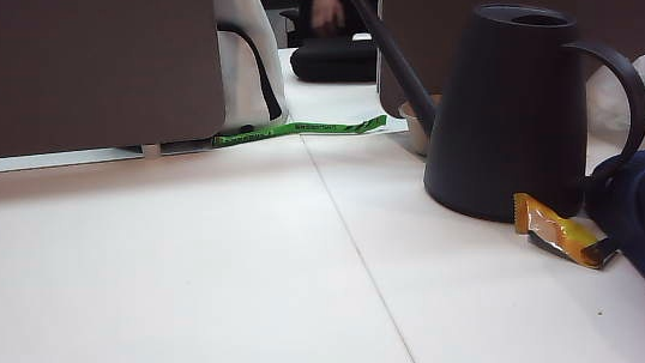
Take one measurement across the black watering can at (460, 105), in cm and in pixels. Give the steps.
Actual span ≈ 18.0 cm
Edge pixels: (428, 191), (499, 4)
Span in the image = √((499 - 428)² + (191 - 4)²) = 200 px
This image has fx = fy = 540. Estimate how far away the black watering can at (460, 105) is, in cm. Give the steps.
Distance from the camera = focal length × actual span / span in the image = 540 × 18.0 / 200 = 48.6 cm
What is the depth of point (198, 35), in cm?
64.3
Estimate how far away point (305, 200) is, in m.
0.563
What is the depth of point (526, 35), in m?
0.437
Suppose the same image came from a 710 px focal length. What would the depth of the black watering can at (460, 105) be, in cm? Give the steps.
Distance from the camera = focal length × actual span / span in the image = 710 × 18.0 / 200 = 63.9 cm
